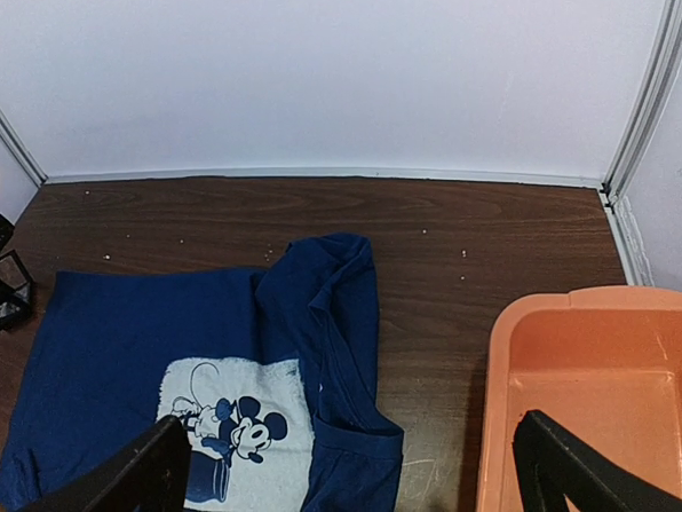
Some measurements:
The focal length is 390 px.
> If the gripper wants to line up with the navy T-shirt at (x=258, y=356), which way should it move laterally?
Left
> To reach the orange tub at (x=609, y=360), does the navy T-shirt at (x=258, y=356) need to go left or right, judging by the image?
Right
